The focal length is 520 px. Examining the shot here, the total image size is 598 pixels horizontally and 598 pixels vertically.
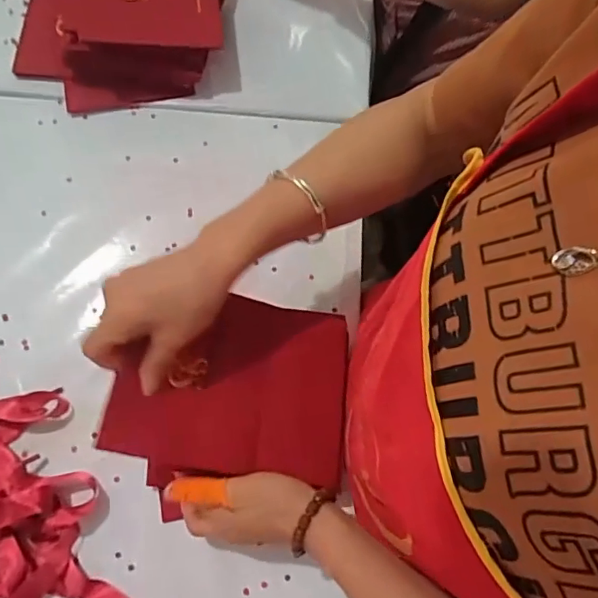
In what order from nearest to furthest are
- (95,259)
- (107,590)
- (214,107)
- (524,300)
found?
1. (524,300)
2. (107,590)
3. (95,259)
4. (214,107)

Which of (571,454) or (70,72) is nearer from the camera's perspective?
(571,454)

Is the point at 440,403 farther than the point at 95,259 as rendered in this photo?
No

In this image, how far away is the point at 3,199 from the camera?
543 mm

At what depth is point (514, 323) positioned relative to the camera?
0.194m

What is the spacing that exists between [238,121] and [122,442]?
37.2 cm

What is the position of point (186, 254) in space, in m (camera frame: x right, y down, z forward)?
(-0.075, -0.030, 0.345)

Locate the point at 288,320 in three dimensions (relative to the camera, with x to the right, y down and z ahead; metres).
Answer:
(-0.009, 0.019, 0.443)

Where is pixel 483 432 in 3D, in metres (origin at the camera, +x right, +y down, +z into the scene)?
(0.069, 0.050, 0.193)

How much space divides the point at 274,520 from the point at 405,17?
1.995 feet

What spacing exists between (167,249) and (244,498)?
26.8 centimetres

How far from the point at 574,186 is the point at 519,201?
0.021 m

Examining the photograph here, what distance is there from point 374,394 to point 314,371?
0.404 ft

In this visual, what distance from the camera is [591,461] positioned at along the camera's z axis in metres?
0.164

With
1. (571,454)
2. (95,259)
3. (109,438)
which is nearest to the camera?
(571,454)

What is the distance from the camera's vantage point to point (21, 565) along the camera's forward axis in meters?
0.424

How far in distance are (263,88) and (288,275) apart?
0.270 meters

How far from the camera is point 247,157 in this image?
1.877 ft

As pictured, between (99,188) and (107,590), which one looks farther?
(99,188)

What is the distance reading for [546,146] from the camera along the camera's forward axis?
0.681 ft

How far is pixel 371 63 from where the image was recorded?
26.01 inches

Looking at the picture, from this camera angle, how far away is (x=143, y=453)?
37.7 centimetres

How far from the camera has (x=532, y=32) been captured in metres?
0.262
